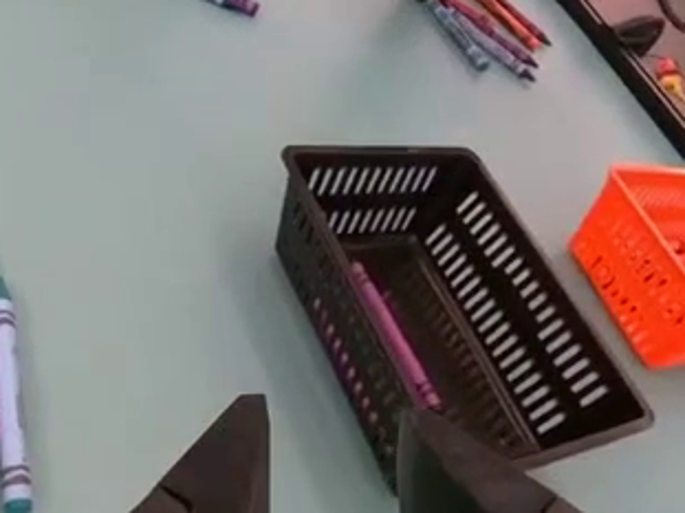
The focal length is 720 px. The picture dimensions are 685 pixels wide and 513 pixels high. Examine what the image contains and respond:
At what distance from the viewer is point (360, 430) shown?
0.931 feet

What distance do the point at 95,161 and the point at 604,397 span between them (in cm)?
24.1

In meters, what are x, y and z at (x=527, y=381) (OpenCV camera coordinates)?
(0.082, 0.057, 0.324)

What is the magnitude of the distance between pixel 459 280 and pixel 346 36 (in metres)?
0.216

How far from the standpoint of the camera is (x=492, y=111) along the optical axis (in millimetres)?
514

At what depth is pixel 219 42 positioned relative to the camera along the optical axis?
1.379ft

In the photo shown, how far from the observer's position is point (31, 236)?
274 mm

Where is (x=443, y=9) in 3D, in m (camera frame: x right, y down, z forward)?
(0.075, -0.187, 0.568)

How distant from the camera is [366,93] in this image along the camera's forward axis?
456mm

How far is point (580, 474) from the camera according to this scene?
1.061 feet

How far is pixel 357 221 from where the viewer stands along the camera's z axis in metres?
0.346

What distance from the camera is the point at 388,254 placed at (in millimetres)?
361

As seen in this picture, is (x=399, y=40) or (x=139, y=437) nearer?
(x=139, y=437)

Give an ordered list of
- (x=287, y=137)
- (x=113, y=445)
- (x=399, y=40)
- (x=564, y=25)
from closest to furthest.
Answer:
(x=113, y=445), (x=287, y=137), (x=399, y=40), (x=564, y=25)

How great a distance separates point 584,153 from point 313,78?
215mm

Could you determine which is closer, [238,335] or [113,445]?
[113,445]

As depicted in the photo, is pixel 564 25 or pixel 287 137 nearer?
pixel 287 137

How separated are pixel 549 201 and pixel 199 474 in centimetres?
42.4

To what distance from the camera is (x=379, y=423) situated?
26.9cm

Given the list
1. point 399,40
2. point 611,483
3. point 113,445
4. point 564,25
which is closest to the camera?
point 113,445

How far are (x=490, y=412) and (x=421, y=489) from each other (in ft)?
0.797

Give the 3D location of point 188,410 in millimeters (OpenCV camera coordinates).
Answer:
(-57, 57, 255)
